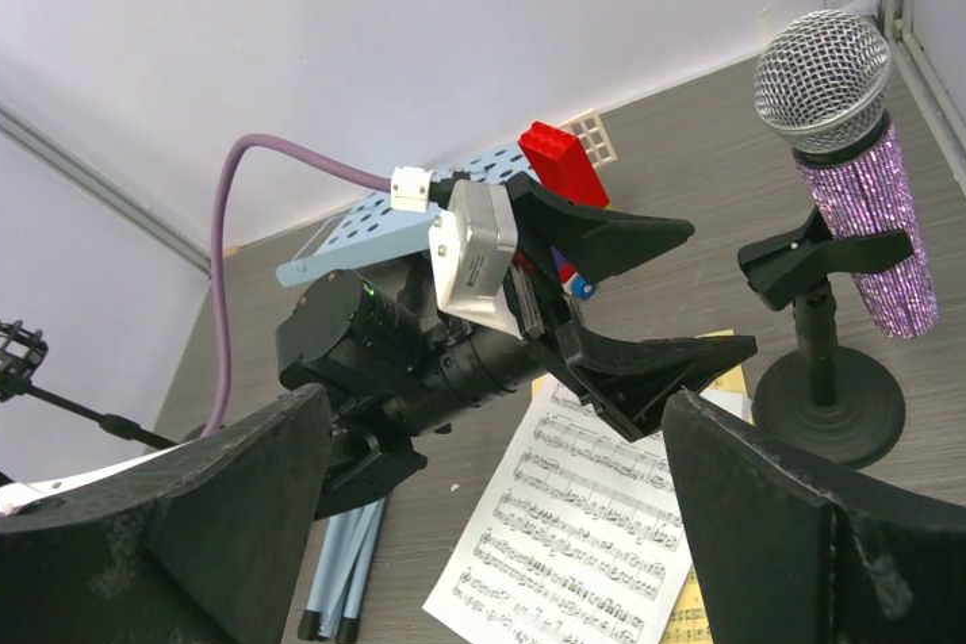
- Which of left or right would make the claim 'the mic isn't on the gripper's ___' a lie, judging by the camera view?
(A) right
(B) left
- (A) right
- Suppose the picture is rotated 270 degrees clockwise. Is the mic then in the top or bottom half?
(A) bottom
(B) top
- (B) top
